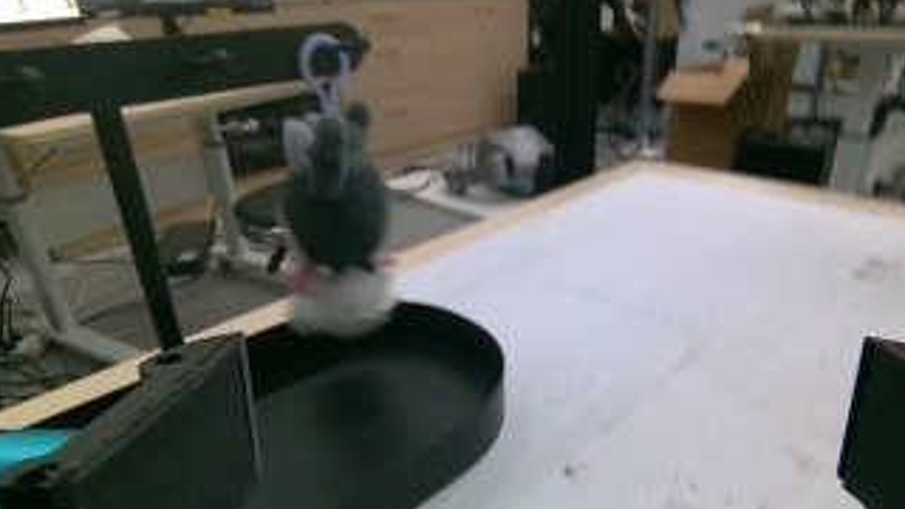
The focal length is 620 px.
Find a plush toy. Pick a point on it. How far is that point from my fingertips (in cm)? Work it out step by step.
Where the fingertips would meet: at (539, 365), depth ≈ 11.4 cm
Plush toy: at (335, 199), depth ≈ 31.3 cm
Ahead = object depth − fingertip depth = 31.3 − 11.4 = 19.9 cm
Right of the fingertips ≈ -8.7 cm
Down from the fingertips ≈ -7.2 cm
Total distance = √(ahead² + right² + down²) = √(19.9² + (-8.7)² + (-7.2)²) = 22.9 cm
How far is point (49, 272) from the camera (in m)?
1.561
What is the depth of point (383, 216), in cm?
33.7
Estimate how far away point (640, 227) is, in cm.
58.6
